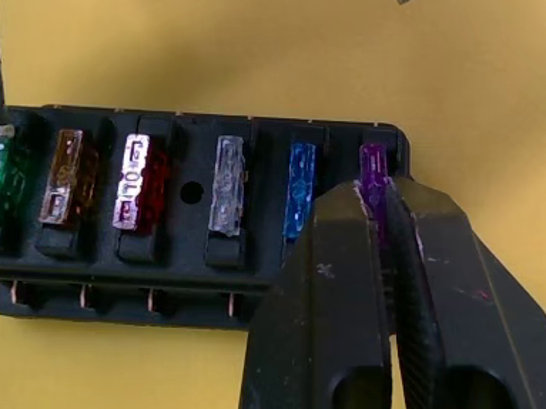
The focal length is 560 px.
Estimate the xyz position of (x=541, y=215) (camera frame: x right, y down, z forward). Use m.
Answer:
(0.070, 0.003, 0.143)

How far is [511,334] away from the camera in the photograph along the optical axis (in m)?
0.062

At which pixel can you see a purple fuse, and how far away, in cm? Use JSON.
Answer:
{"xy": [372, 166], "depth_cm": 11.6}

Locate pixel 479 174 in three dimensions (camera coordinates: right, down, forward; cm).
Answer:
(5.5, -0.8, 14.6)

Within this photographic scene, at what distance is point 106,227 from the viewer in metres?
0.130

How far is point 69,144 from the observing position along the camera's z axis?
0.421 ft

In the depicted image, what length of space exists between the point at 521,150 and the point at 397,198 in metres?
0.077

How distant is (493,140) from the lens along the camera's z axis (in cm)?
14.8

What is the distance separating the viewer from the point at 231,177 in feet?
0.407

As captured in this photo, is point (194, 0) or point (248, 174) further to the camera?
point (194, 0)

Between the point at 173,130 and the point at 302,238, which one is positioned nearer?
the point at 302,238

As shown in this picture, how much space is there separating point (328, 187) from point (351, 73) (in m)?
0.042

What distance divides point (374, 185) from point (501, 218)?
2.25 inches

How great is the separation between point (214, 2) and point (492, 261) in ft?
0.394

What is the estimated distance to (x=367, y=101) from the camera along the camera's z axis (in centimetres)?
15.2

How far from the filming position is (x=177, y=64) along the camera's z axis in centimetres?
15.7

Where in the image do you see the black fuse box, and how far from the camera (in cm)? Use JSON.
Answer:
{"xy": [181, 228], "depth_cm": 12.9}

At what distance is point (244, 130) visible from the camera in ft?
0.430
